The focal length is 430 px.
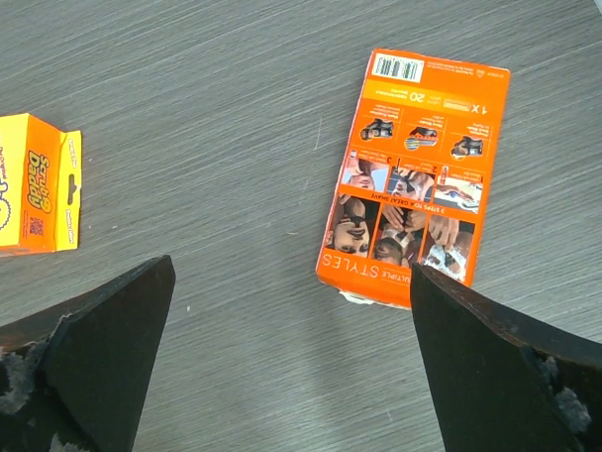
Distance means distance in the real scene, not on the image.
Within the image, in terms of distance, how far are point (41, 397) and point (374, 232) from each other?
0.783 ft

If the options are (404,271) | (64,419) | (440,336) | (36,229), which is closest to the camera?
(64,419)

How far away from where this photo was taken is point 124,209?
0.343 m

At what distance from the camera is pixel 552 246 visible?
0.300 metres

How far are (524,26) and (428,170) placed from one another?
0.154m

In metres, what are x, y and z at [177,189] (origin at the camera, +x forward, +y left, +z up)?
(0.341, 0.099, 0.029)

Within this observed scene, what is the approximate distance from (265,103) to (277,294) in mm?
154

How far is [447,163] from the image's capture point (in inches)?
11.62

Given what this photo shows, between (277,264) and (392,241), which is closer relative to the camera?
(392,241)

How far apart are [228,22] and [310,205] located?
0.180m

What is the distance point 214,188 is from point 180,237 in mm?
46

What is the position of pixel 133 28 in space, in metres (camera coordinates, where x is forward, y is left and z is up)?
(0.377, 0.150, 0.176)

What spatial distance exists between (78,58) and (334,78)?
0.230m

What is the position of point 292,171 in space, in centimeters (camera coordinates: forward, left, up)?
(33.3, 0.7, 4.2)

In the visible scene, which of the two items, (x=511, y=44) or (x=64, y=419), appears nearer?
(x=64, y=419)

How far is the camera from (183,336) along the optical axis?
0.318 meters

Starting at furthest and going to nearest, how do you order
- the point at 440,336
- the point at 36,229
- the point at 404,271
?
the point at 36,229
the point at 404,271
the point at 440,336

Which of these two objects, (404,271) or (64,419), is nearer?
(64,419)

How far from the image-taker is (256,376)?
306mm

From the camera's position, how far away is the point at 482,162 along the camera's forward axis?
0.293 metres

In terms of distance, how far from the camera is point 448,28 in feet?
1.123

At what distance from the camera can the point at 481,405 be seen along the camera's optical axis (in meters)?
0.093

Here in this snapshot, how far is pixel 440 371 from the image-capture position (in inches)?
4.68
